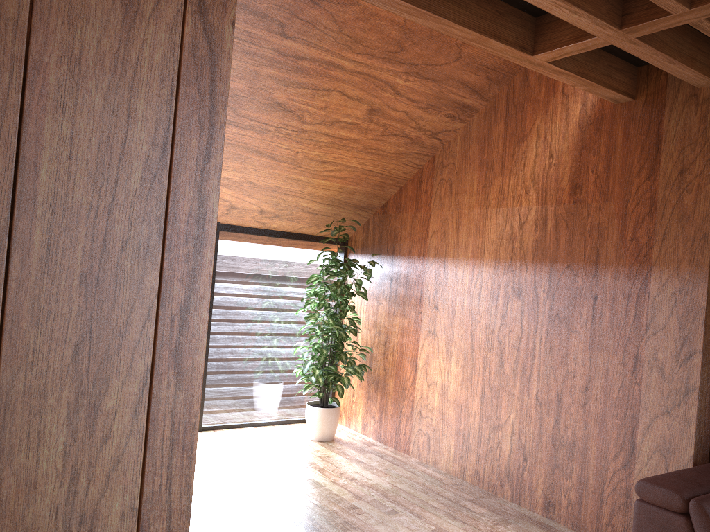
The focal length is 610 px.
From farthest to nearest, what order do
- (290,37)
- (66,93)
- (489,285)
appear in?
(489,285) → (290,37) → (66,93)

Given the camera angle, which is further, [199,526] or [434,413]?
[434,413]

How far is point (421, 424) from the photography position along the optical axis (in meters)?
4.33

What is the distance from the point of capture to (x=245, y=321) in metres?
4.76

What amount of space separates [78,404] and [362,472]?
9.56 feet

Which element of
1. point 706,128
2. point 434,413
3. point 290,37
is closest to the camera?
point 706,128

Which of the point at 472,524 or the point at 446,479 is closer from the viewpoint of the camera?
the point at 472,524

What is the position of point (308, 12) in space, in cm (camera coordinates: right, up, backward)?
(-28, 129, -308)

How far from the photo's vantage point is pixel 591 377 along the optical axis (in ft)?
10.7

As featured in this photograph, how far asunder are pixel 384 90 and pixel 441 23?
50.1 inches

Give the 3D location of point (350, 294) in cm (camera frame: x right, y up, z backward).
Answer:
(-11, -19, -456)

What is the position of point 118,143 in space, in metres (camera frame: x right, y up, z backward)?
(-0.52, 0.26, -1.29)

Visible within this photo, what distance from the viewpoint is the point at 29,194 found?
120 cm

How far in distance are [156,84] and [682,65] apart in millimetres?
2315

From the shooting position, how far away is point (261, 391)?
488 centimetres

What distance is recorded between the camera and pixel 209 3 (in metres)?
1.39

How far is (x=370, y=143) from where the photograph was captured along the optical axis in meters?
4.14

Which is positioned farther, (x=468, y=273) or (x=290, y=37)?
(x=468, y=273)

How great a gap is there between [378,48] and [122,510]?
109 inches

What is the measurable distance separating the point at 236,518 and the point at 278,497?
37 centimetres

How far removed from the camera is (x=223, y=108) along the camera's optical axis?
1425 millimetres

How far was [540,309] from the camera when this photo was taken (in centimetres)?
358

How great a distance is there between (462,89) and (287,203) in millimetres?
1518
